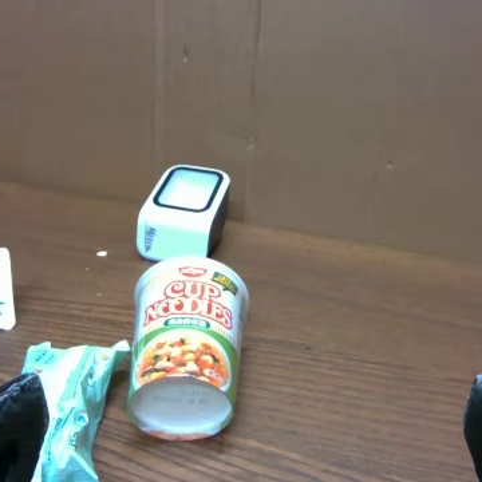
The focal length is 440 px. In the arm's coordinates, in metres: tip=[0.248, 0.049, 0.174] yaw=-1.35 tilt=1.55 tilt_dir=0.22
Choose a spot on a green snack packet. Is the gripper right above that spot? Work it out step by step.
Green snack packet: pixel (74, 370)
Spot straight below the gripper: below the image
Offset right in the image ≈ -0.115 m
Offset up in the image ≈ 0.161 m
Image right, in the arm's axes = (cos(yaw), sin(yaw)) = (cos(-1.35), sin(-1.35)) = (0.219, -0.976)
Image up, in the arm's axes = (-sin(yaw), cos(yaw)) = (0.976, 0.219)
Move = offset right × image right + offset up × image up = -0.115 × (0.219, -0.976) + 0.161 × (0.976, 0.219) = (0.132, 0.147) m
Goal = tip + move = (0.248, 0.049) + (0.132, 0.147) = (0.380, 0.196) m
Distance to move = √(0.132² + 0.147²) = 0.198 m
Lined up (within 0.02 m)? 0.198 ≥ 0.02, so no
